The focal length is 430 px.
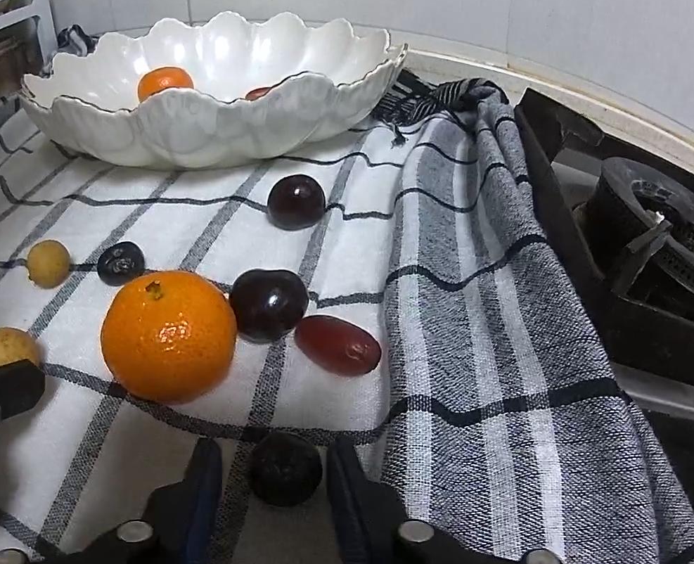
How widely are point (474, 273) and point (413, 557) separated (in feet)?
0.450

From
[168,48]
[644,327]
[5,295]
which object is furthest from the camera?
[168,48]

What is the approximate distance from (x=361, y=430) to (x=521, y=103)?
0.239 meters

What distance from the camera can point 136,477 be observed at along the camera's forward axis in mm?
114

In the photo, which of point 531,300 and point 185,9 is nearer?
point 531,300

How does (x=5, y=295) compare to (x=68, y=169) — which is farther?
(x=68, y=169)

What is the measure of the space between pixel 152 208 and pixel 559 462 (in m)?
0.226

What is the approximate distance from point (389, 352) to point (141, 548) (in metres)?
0.107

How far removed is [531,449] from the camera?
0.118 metres

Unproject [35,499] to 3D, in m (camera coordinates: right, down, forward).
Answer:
(-0.099, 0.069, 0.100)

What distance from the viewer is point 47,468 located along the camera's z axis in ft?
0.359

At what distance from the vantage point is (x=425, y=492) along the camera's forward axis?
0.106 metres

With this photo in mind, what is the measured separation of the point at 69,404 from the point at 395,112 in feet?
1.000

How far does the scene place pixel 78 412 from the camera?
0.127 metres

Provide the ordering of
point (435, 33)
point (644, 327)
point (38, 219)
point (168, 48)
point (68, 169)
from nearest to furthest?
point (644, 327) < point (38, 219) < point (68, 169) < point (168, 48) < point (435, 33)

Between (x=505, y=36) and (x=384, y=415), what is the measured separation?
40.3 cm

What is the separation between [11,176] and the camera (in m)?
0.251

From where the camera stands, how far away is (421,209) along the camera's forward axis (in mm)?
207

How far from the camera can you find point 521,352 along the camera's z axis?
0.466 feet

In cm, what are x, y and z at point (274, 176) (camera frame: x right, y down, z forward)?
(-4.1, -6.3, 24.9)

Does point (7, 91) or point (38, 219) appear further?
point (7, 91)

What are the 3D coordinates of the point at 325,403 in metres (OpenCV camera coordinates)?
(-0.007, 0.041, 0.143)

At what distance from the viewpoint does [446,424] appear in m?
0.127
